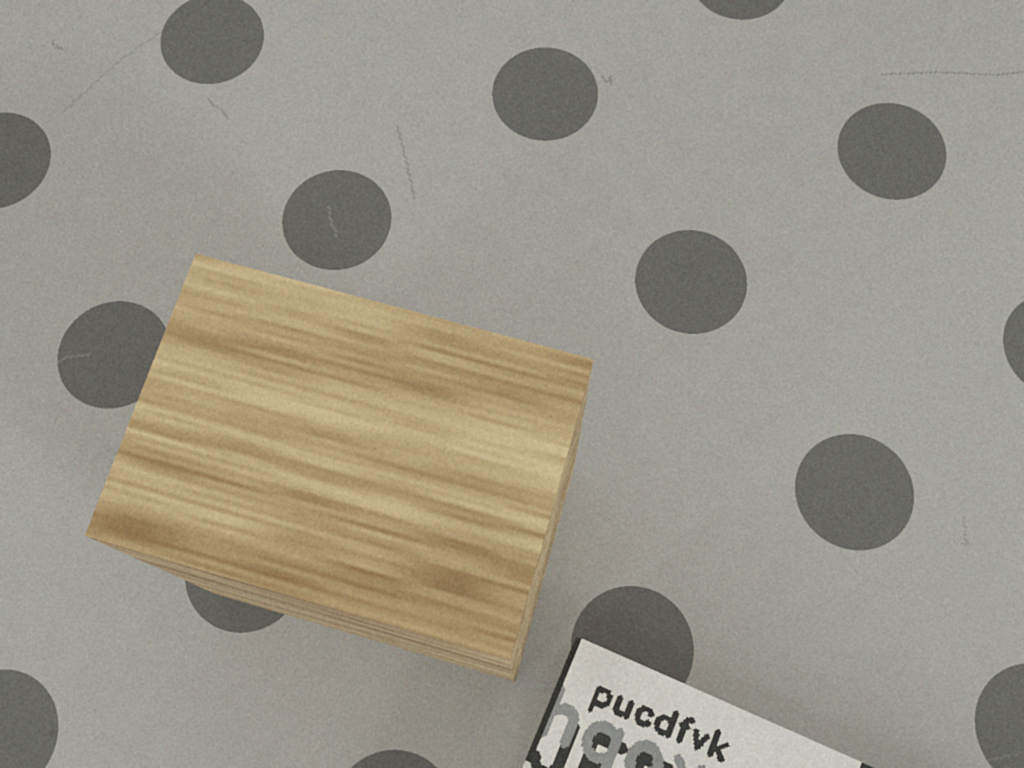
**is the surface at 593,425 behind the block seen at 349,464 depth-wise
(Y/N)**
Y

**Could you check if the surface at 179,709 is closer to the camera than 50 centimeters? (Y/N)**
Y

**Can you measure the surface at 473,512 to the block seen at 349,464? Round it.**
It comes to 2 centimeters.

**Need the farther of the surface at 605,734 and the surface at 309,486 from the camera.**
The surface at 605,734 is farther.

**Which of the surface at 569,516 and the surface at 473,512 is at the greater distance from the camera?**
It would be the surface at 569,516.

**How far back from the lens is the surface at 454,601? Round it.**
Roughly 16 centimeters from the viewpoint.

